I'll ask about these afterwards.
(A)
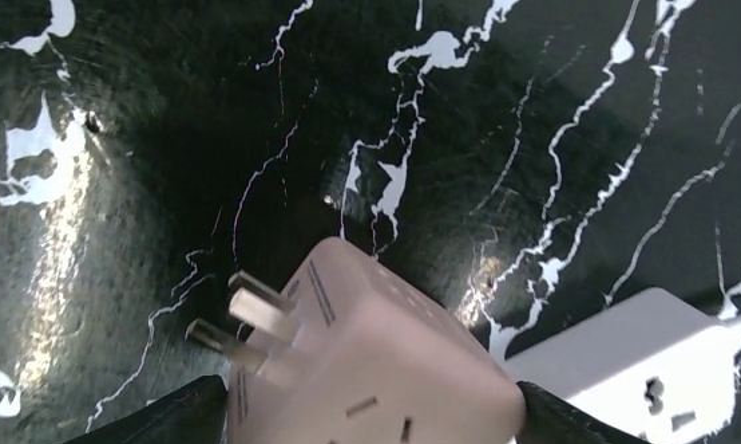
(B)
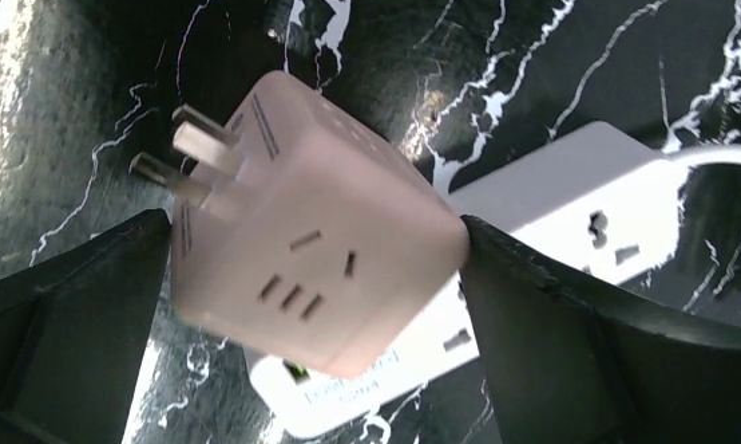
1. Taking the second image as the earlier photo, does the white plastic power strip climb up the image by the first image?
no
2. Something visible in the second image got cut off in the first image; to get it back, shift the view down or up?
down
